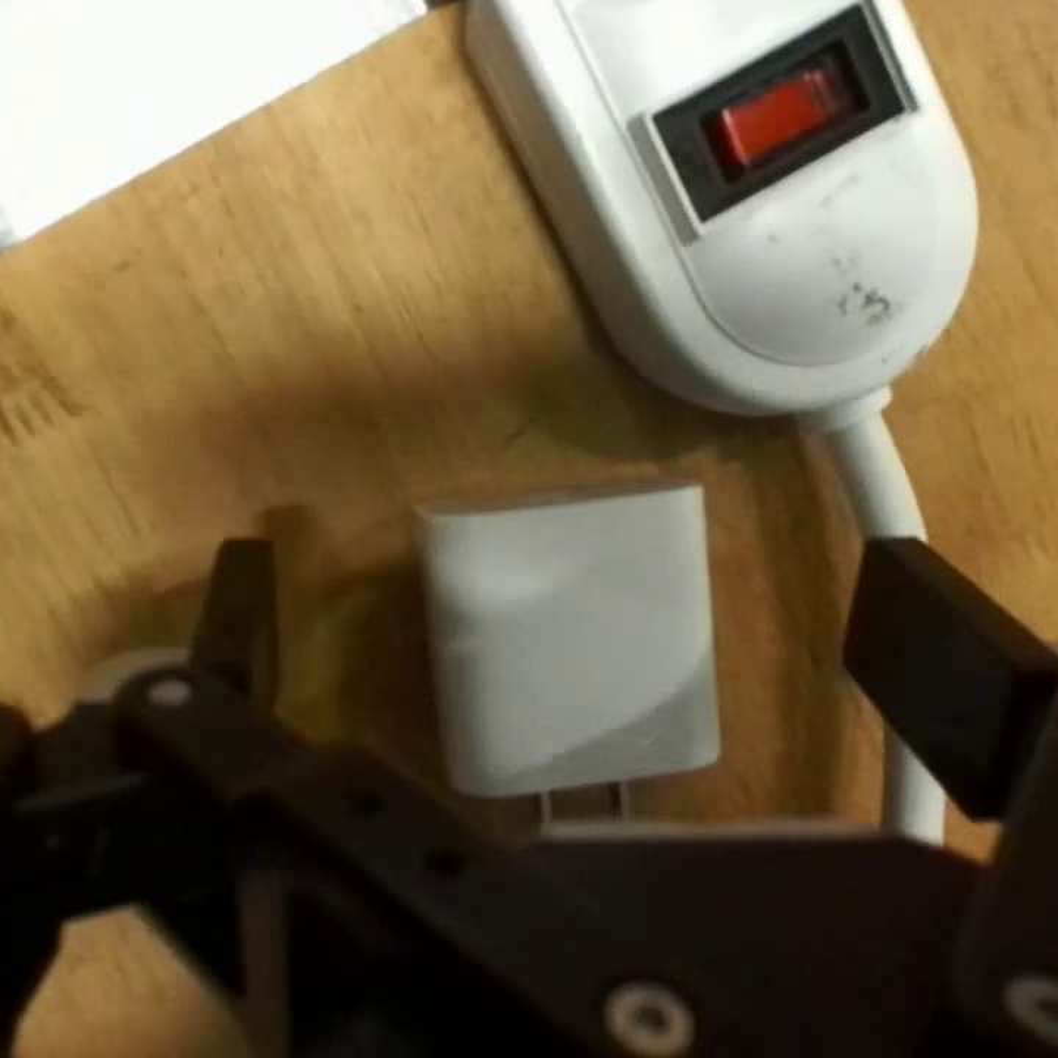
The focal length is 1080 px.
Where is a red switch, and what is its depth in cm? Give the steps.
Pixel: (785, 118)
Opposite edges: (715, 150), (848, 78)
Apparent size = √((848 - 715)² + (150 - 78)²) = 151 px
Physical size ≈ 2.0 cm
Distance from the camera = focal length · physical size / apparent size = 1080 · 2.0 / 151 = 14.3 cm
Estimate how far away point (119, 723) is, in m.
0.111
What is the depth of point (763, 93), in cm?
14.1
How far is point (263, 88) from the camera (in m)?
0.165
